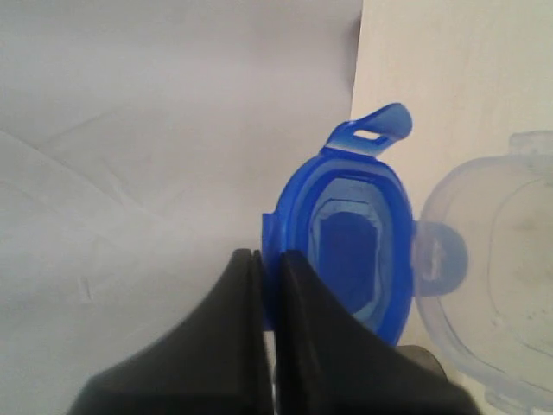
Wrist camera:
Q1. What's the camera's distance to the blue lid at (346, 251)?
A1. Roughly 15.9 centimeters from the viewpoint.

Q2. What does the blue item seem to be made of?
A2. Plastic

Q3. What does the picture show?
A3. Dark gripper jaws are at a blue, rounded item with a tab, next to a clear, rounded item on a pale surface.

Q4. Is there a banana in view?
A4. No, there is no banana in view.

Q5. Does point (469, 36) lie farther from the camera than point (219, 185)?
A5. no

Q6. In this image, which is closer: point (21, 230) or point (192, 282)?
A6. Point (21, 230), it seems.

